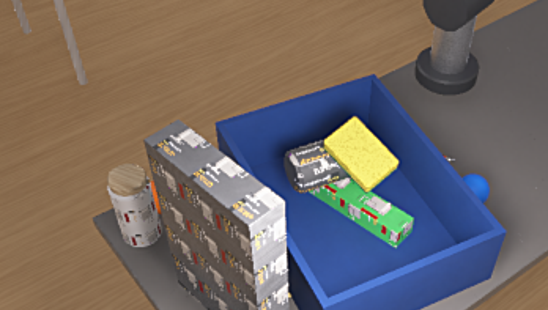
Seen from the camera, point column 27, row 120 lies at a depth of 94.6 inches.
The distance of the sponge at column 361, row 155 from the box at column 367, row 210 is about 3.9 inches.
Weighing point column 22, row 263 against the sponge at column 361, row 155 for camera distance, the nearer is the sponge at column 361, row 155.
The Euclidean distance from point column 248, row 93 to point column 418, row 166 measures 52.6 inches.
